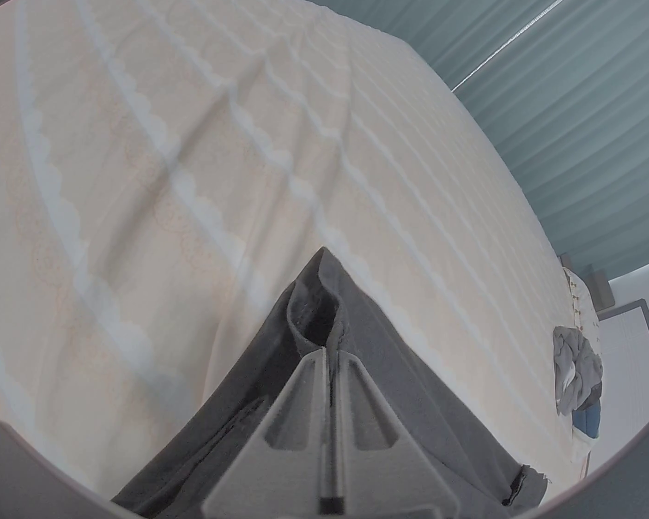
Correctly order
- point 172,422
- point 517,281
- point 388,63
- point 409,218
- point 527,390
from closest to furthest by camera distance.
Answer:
1. point 172,422
2. point 409,218
3. point 527,390
4. point 517,281
5. point 388,63

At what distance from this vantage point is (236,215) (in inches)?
5.89

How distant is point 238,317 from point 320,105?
236mm

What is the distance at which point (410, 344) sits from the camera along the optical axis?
19.4 centimetres

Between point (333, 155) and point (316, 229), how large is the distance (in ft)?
0.275

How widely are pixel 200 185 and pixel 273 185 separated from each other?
0.053 m

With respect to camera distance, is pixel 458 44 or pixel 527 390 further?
pixel 458 44

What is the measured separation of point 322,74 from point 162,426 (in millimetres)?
387

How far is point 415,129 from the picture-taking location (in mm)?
365

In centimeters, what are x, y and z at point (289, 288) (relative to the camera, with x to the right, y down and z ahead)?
(-2.1, 1.8, 14.7)

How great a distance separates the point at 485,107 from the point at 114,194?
1.607 metres

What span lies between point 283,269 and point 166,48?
24.2 cm

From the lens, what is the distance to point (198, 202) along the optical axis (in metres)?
0.138

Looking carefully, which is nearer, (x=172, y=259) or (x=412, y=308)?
(x=172, y=259)

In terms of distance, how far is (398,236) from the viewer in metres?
0.233

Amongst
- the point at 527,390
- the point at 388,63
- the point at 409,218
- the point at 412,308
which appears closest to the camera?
the point at 412,308

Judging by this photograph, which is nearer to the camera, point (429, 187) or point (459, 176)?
point (429, 187)

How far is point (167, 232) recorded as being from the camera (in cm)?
12.3

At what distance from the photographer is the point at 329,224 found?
0.621 ft

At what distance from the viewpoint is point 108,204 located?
0.104 meters

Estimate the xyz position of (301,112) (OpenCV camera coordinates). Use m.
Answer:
(-0.024, -0.147, 0.215)

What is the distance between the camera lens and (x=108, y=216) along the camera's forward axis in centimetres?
10.3

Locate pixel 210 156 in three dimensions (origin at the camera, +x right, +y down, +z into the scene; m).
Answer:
(-0.081, -0.071, 0.150)
